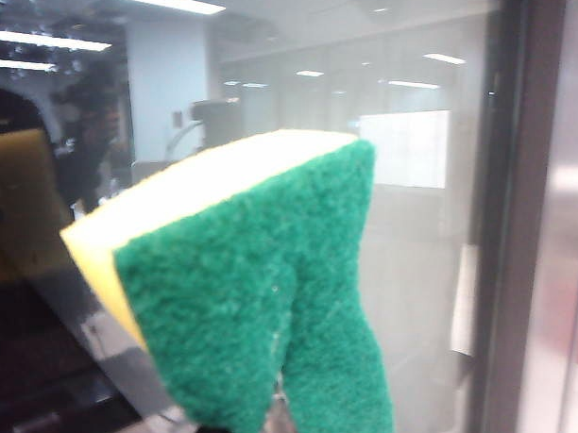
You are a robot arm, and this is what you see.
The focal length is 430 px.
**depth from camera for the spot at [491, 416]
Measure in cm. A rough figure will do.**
Somewhere near 64 cm.

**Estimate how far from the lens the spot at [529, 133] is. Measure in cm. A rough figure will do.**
About 55 cm from the camera.

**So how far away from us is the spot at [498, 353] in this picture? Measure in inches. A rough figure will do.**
That's 24 in.

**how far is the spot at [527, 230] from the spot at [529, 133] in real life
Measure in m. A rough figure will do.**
Just about 0.13 m.

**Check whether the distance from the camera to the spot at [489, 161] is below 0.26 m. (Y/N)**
N.

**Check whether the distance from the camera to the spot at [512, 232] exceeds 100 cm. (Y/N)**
N.

